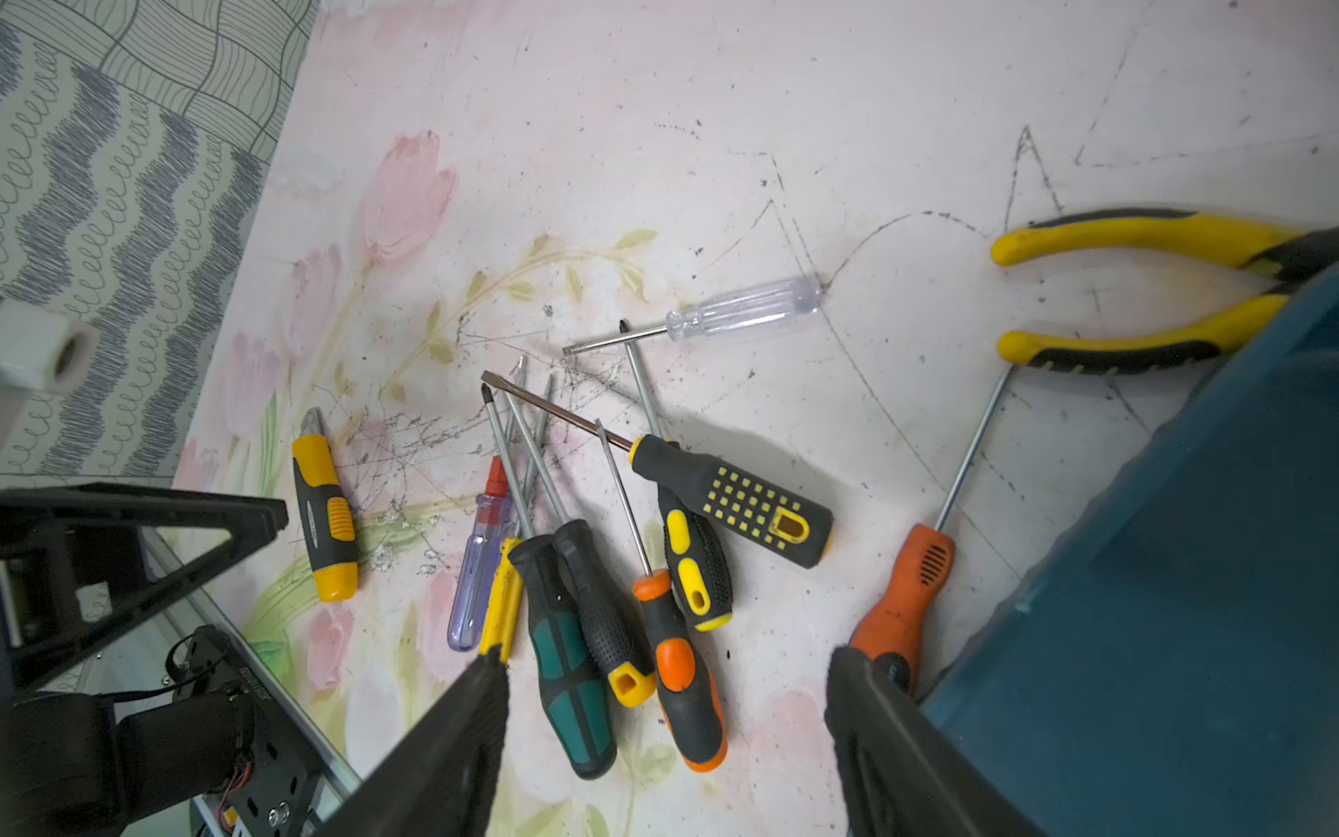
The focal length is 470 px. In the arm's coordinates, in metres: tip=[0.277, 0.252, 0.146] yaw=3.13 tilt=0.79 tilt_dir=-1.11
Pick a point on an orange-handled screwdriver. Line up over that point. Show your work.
Orange-handled screwdriver: pixel (902, 601)
Spot straight below the gripper: (789, 595)
Offset right in the picture ≈ 0.047 m
Offset up in the picture ≈ 0.003 m
Picture right, in the arm's axes = (cos(yaw), sin(yaw)) = (cos(3.13), sin(3.13)) = (-1.000, 0.012)
Picture up, in the arm's axes = (-sin(yaw), cos(yaw)) = (-0.012, -1.000)
Move = offset right × picture right + offset up × picture up = 0.047 × (-1.000, 0.012) + 0.003 × (-0.012, -1.000) = (-0.047, -0.002) m
Target = tip + move = (0.277, 0.252) + (-0.047, -0.002) = (0.230, 0.250) m
Length of the move = √((-0.047)² + (-0.002)²) = 0.047 m
Lined up already (within 0.02 m)? 0.047 ≥ 0.02, so no
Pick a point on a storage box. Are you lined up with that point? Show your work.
Storage box: pixel (1160, 579)
Spot straight below the gripper: (789, 595)
Offset right in the picture ≈ 0.128 m
Offset up in the picture ≈ 0.012 m
Picture right, in the arm's axes = (cos(yaw), sin(yaw)) = (cos(3.13), sin(3.13)) = (-1.000, 0.012)
Picture up, in the arm's axes = (-sin(yaw), cos(yaw)) = (-0.012, -1.000)
Move = offset right × picture right + offset up × picture up = 0.128 × (-1.000, 0.012) + 0.012 × (-0.012, -1.000) = (-0.128, -0.010) m
Target = tip + move = (0.277, 0.252) + (-0.128, -0.010) = (0.149, 0.242) m
Length of the move = √((-0.128)² + (-0.010)²) = 0.128 m
Lined up (within 0.02 m)? 0.128 ≥ 0.02, so no
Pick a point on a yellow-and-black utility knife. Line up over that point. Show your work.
Yellow-and-black utility knife: pixel (325, 517)
Spot straight below the gripper: (789, 595)
Offset right in the picture ≈ -0.318 m
Offset up in the picture ≈ 0.032 m
Picture right, in the arm's axes = (cos(yaw), sin(yaw)) = (cos(3.13), sin(3.13)) = (-1.000, 0.012)
Picture up, in the arm's axes = (-sin(yaw), cos(yaw)) = (-0.012, -1.000)
Move = offset right × picture right + offset up × picture up = -0.318 × (-1.000, 0.012) + 0.032 × (-0.012, -1.000) = (0.318, -0.036) m
Target = tip + move = (0.277, 0.252) + (0.318, -0.036) = (0.595, 0.216) m
Length of the move = √(0.318² + (-0.036)²) = 0.320 m
Lined up already (within 0.02 m)? 0.320 ≥ 0.02, so no
